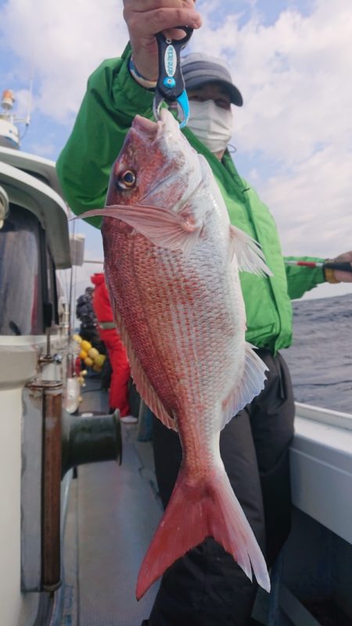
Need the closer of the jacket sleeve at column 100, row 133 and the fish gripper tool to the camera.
the fish gripper tool
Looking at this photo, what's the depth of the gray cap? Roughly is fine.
49 in
